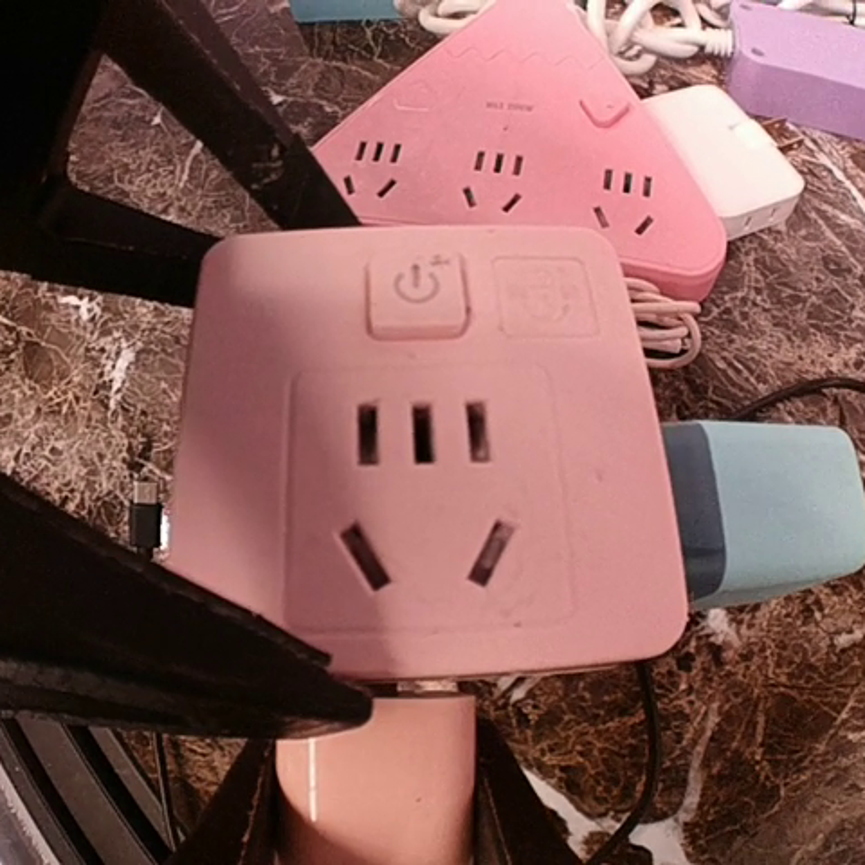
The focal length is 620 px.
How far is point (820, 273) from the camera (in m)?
0.180
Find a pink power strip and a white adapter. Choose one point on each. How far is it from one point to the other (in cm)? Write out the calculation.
Pink power strip: at (420, 469), depth ≈ 6.8 cm
White adapter: at (748, 181), depth ≈ 18.0 cm
Gap in the image plane ≈ 15.9 cm
Depth gap = 18.0 - 6.8 = 11.2 cm
Distance = √(gap in the image plane² + depth gap²) = √(15.9² + 11.2²) = 19.4 cm
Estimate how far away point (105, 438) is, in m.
0.224
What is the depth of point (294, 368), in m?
0.074
